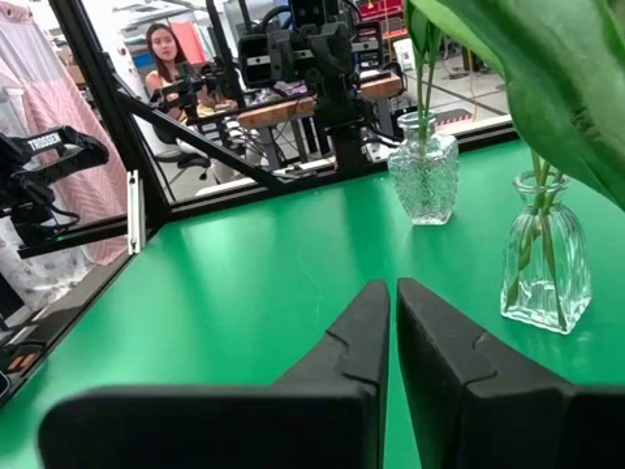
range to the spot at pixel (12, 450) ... 34.8 centimetres
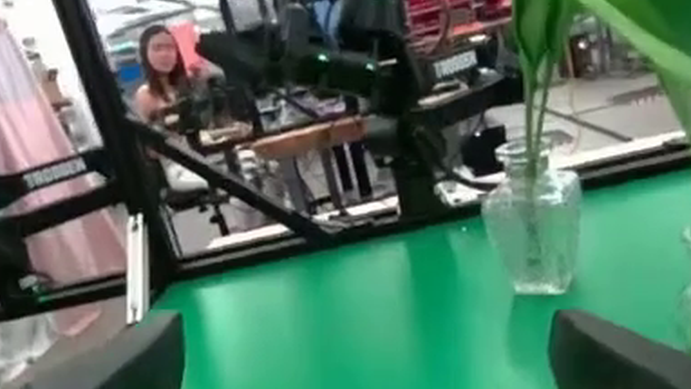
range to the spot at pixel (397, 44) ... 69.9 centimetres
